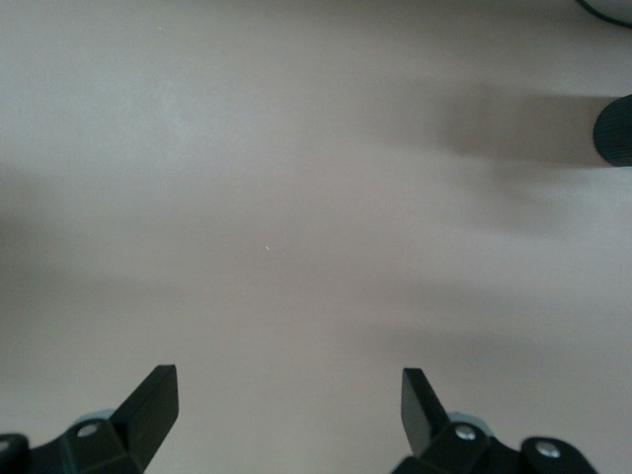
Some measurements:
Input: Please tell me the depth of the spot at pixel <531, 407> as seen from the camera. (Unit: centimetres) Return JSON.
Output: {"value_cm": 58.7}
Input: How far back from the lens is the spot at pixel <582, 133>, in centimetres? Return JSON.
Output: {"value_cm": 53.3}
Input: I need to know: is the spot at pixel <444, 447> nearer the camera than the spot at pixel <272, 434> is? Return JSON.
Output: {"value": true}
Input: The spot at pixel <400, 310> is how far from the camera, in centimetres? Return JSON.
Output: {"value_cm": 57.0}
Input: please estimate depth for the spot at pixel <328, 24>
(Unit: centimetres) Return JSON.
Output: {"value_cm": 51.7}
